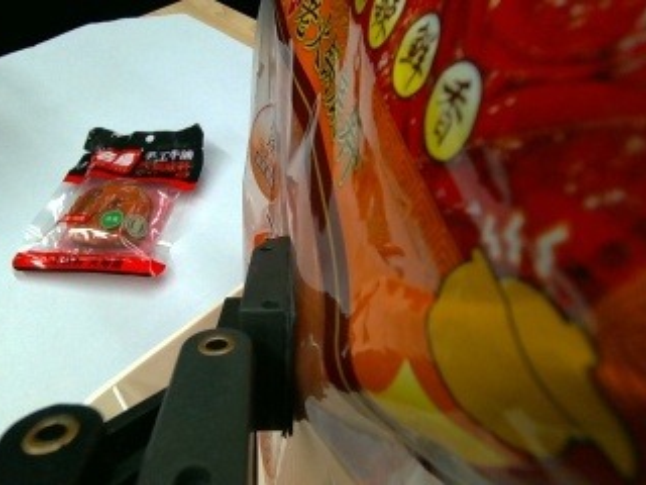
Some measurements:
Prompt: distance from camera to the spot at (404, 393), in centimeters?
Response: roughly 6.0 centimeters

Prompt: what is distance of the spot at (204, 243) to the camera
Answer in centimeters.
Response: roughly 32.7 centimeters

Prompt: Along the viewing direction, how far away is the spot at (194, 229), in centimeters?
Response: roughly 33.5 centimeters

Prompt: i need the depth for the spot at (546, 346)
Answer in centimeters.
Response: roughly 4.7 centimeters

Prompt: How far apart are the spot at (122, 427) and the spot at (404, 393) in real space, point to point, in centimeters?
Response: roughly 4.7 centimeters

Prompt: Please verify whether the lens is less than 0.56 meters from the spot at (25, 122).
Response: yes

